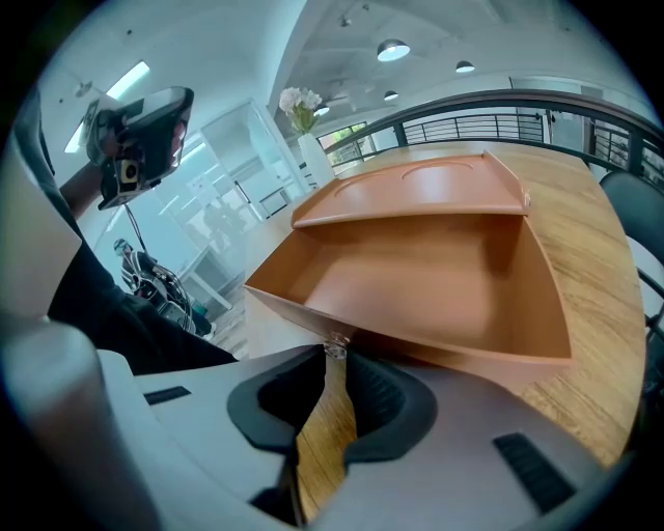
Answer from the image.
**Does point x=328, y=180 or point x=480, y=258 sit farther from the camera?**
Point x=328, y=180

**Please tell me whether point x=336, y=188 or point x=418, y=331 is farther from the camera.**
Point x=336, y=188

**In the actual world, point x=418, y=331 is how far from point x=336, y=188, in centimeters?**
22.8 centimeters

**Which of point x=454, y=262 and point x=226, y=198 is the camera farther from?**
Point x=226, y=198

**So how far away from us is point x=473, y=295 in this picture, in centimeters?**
11.2 centimeters

